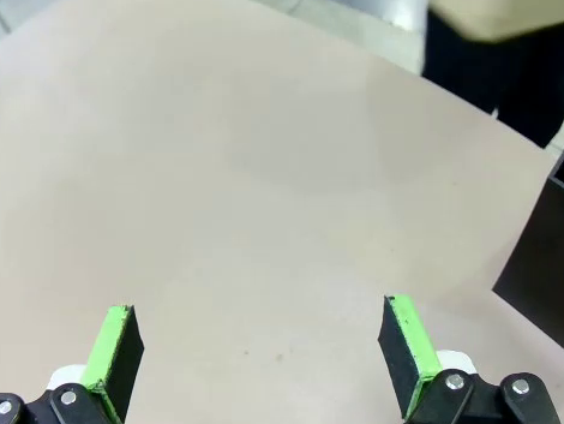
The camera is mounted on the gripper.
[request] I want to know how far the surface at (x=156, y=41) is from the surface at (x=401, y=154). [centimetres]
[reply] 41.0
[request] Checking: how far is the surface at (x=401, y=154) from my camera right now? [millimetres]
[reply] 401
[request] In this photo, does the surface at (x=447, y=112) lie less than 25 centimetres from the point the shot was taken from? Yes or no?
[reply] No
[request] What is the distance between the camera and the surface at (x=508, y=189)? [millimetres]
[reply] 358
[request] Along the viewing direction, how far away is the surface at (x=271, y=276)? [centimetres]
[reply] 35.8
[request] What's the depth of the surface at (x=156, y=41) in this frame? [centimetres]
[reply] 59.9
